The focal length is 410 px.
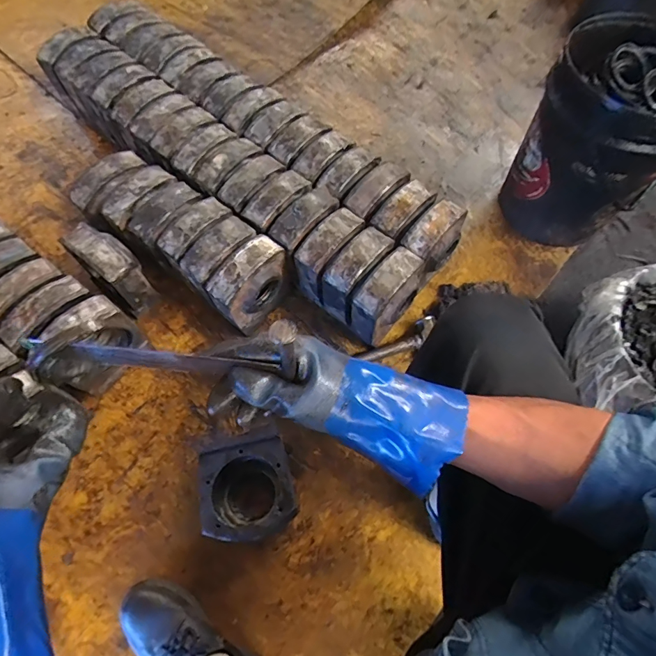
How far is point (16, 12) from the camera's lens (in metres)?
1.43

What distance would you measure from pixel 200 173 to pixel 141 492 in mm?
677

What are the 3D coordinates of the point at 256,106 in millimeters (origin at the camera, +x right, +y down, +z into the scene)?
(-171, -531, 984)

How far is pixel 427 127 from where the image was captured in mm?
1328

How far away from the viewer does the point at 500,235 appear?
109.8 cm

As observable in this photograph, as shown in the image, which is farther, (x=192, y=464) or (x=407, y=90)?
(x=407, y=90)

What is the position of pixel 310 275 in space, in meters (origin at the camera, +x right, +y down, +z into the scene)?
(-0.035, -0.108, 0.845)

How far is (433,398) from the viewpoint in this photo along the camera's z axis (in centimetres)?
36.1

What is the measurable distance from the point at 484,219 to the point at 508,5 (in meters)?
1.42

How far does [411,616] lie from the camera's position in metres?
0.72

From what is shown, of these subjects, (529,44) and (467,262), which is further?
(529,44)

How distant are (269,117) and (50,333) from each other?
2.185 ft

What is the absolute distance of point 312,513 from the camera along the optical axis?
79.3cm

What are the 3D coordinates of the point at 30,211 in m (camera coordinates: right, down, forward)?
(-0.774, -0.303, 1.065)

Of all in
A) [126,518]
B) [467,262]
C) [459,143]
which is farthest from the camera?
[459,143]

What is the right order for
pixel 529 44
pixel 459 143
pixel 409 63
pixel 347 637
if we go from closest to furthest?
1. pixel 347 637
2. pixel 459 143
3. pixel 409 63
4. pixel 529 44

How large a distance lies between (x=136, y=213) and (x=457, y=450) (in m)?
0.80

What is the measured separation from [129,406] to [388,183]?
0.74 m

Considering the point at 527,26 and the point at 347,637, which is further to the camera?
the point at 527,26

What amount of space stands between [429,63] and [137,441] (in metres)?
1.53

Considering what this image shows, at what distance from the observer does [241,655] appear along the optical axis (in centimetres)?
64.7

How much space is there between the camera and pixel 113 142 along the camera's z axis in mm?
1118

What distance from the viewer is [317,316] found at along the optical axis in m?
0.95
